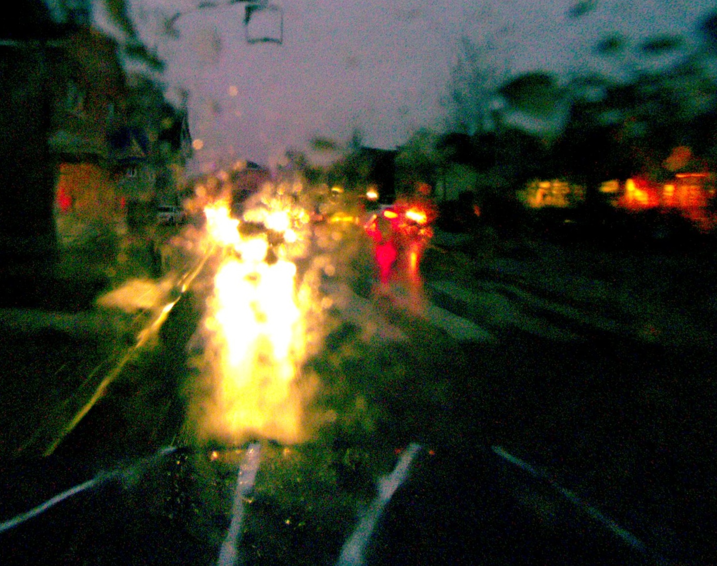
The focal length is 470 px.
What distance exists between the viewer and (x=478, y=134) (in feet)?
47.1

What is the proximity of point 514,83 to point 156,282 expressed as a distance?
11.0 meters

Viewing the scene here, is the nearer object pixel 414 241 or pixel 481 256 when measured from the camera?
pixel 481 256

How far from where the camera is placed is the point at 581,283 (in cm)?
1065

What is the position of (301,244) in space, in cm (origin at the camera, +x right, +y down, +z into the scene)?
(-241, -152, 1884)

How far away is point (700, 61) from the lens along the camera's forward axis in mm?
31460

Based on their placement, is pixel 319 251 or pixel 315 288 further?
pixel 319 251

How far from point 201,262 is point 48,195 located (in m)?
5.69

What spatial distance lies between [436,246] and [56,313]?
1415cm

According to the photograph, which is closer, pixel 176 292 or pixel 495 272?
pixel 176 292

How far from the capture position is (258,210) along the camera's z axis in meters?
14.4

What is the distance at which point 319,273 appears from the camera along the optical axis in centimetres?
1154

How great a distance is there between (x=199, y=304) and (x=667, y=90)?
36.2 m

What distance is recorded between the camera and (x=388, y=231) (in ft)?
70.3

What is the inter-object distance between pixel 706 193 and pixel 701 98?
1926 centimetres

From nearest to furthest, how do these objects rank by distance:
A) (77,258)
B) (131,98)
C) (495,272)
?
1. (495,272)
2. (77,258)
3. (131,98)

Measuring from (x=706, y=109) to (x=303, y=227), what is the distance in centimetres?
2765

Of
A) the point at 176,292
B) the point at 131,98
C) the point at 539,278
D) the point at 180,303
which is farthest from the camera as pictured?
the point at 131,98

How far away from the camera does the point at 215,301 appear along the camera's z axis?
8.03m

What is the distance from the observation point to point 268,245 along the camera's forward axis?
602 inches

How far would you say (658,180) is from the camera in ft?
57.5

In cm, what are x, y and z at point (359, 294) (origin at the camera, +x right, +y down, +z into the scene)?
(-8, 19, 912)

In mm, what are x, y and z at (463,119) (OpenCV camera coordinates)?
(2794, -4558, 13565)
